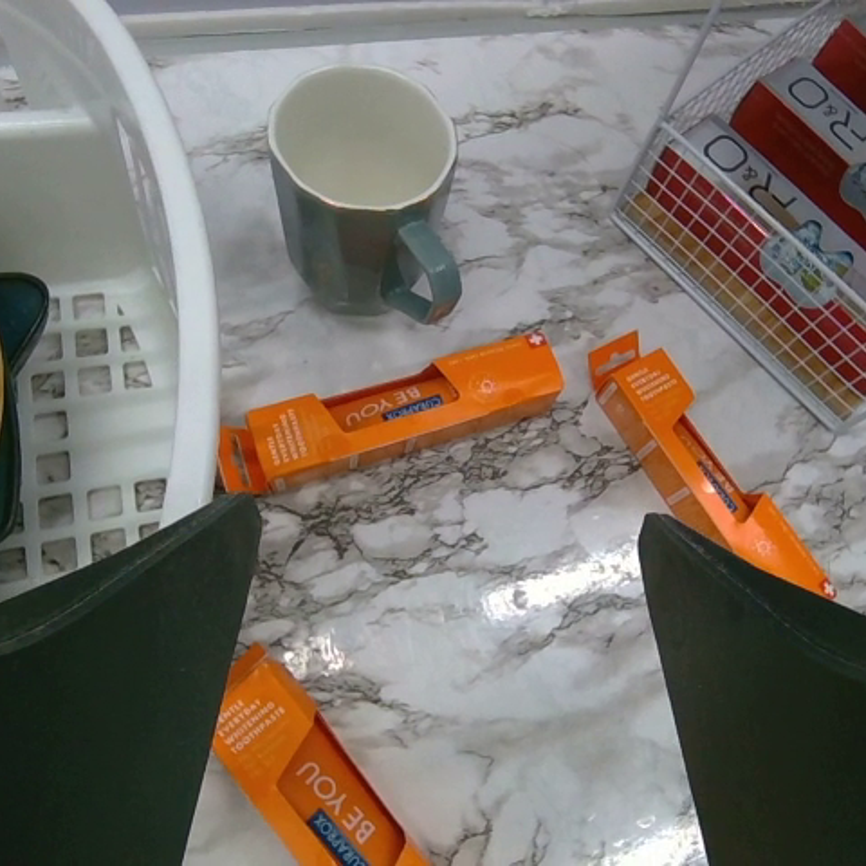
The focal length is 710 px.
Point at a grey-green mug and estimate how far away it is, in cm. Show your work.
Position in the image: (361, 190)
Endpoints: (361, 66), (367, 315)
Size in the image = sqrt((367 - 361)^2 + (315 - 66)^2) = 249 px
Physical size ≈ 12.2 cm
Depth = focal length * physical size / size in the image = 710 * 12.2 / 249 = 34.8 cm
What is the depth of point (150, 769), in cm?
10.3
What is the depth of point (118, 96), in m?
0.251
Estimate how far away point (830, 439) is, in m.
0.428
